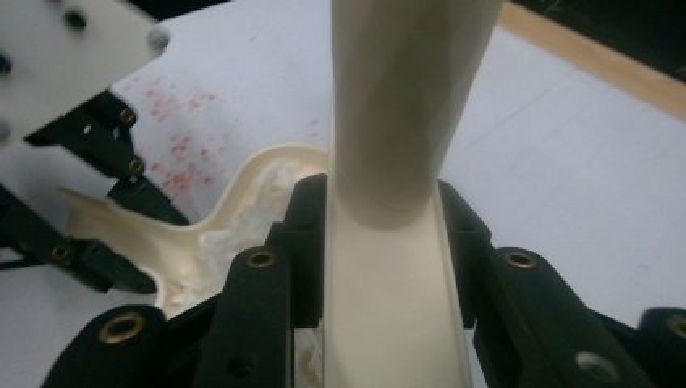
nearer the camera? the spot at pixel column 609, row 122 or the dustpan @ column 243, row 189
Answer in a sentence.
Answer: It's the dustpan @ column 243, row 189.
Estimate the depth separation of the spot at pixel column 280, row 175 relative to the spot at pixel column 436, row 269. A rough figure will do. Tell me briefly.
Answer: 12 centimetres farther.
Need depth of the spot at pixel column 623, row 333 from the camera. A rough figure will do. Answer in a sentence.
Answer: The camera is 6 centimetres from the spot at pixel column 623, row 333.
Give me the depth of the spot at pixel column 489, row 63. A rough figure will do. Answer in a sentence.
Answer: Its depth is about 30 centimetres.
